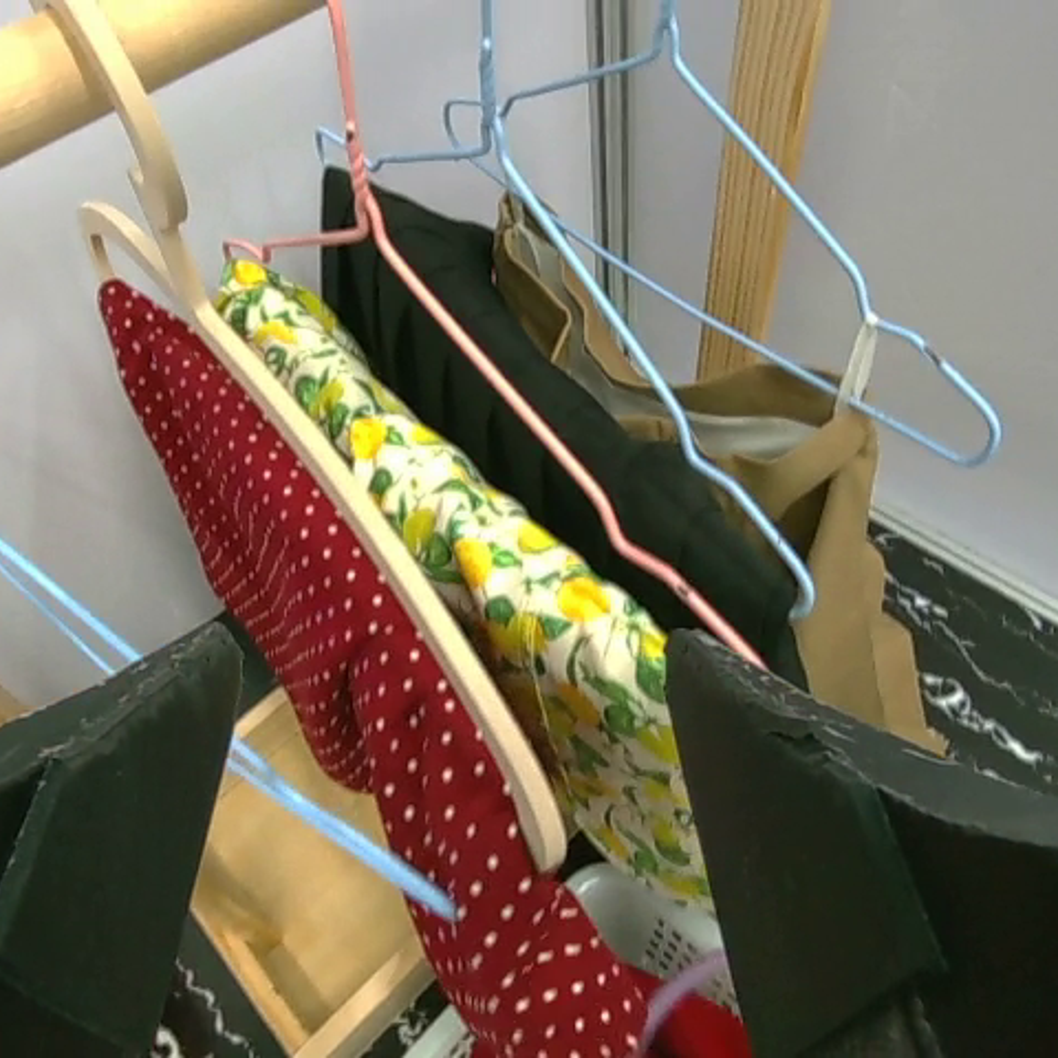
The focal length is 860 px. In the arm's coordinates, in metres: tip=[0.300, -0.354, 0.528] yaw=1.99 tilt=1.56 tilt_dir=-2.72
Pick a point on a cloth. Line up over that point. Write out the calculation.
Cloth: at (521, 964)
Where the gripper would land: (527, 931)
Error right in the image ≈ -0.002 m
Error up in the image ≈ -0.008 m
Image right, in the arm's axes = (cos(yaw), sin(yaw)) = (cos(1.99), sin(1.99)) = (-0.407, 0.913)
Image up, in the arm's axes = (-sin(yaw), cos(yaw)) = (-0.913, -0.407)
Move = error right × image right + error up × image up = -0.002 × (-0.407, 0.913) + (-0.008) × (-0.913, -0.407) = (0.008, 0.001) m
Target = tip + move = (0.300, -0.354) + (0.008, 0.001) = (0.308, -0.353) m
Length of the move = √(0.008² + 0.001²) = 0.008 m
Lined up to begin with (within 0.02 m)? 0.008 < 0.02, so yes
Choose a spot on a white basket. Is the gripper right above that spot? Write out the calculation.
White basket: at (653, 935)
Where the gripper would land: (527, 931)
Error right in the image ≈ 0.059 m
Error up in the image ≈ 0.069 m
Image right, in the arm's axes = (cos(yaw), sin(yaw)) = (cos(1.99), sin(1.99)) = (-0.407, 0.913)
Image up, in the arm's axes = (-sin(yaw), cos(yaw)) = (-0.913, -0.407)
Move = error right × image right + error up × image up = 0.059 × (-0.407, 0.913) + 0.069 × (-0.913, -0.407) = (-0.087, 0.026) m
Target = tip + move = (0.300, -0.354) + (-0.087, 0.026) = (0.213, -0.328) m
Length of the move = √((-0.087)² + 0.026²) = 0.091 m
Lined up (within 0.02 m)? 0.091 ≥ 0.02, so no
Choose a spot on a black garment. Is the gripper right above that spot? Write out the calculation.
Black garment: at (664, 505)
Where the gripper would land: (527, 931)
Error right in the image ≈ 0.067 m
Error up in the image ≈ 0.170 m
Image right, in the arm's axes = (cos(yaw), sin(yaw)) = (cos(1.99), sin(1.99)) = (-0.407, 0.913)
Image up, in the arm's axes = (-sin(yaw), cos(yaw)) = (-0.913, -0.407)
Move = error right × image right + error up × image up = 0.067 × (-0.407, 0.913) + 0.170 × (-0.913, -0.407) = (-0.182, -0.008) m
Target = tip + move = (0.300, -0.354) + (-0.182, -0.008) = (0.118, -0.362) m
Length of the move = √((-0.182)² + (-0.008)²) = 0.182 m
Lined up (within 0.02 m)? 0.182 ≥ 0.02, so no
